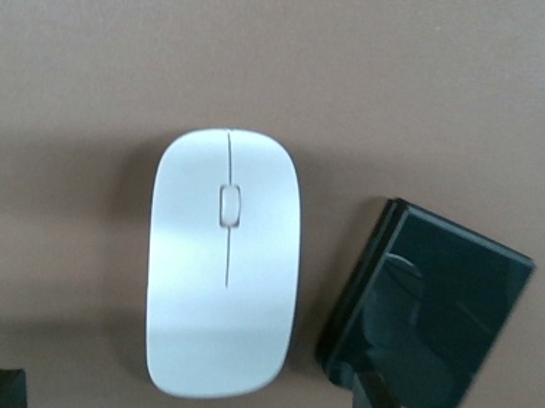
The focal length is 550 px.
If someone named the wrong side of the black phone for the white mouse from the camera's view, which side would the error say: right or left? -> Right
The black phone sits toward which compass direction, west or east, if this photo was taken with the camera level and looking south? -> West
